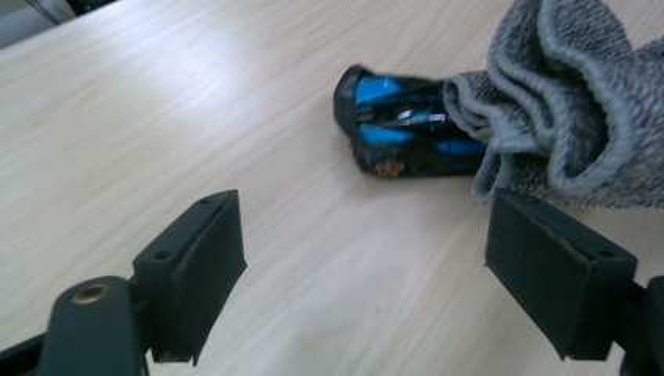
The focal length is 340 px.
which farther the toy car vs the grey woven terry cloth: the toy car
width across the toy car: 3 inches
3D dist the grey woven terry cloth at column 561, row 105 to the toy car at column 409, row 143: 3 inches
